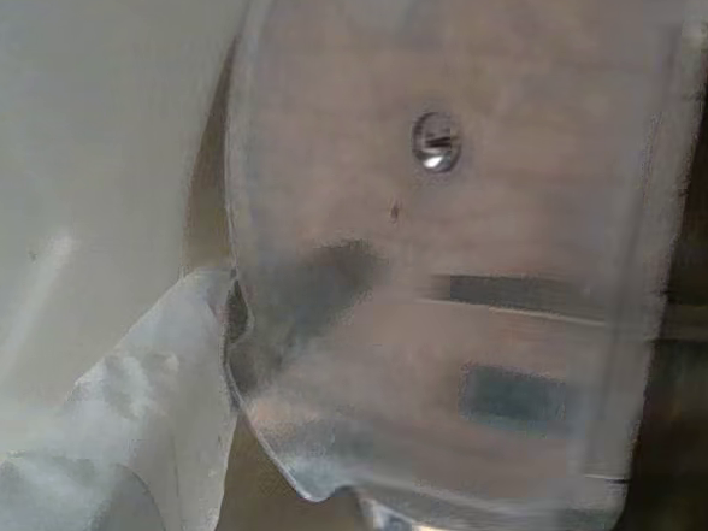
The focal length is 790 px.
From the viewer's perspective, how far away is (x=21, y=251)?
18.9 cm

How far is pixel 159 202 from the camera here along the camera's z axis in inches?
7.67

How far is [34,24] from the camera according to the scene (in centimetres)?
19.3

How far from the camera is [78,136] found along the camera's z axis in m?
0.193

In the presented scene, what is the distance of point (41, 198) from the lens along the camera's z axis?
0.190 m

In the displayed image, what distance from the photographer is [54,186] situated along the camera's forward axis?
0.191 meters

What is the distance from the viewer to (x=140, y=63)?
0.196 metres

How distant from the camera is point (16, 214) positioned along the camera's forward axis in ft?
0.621
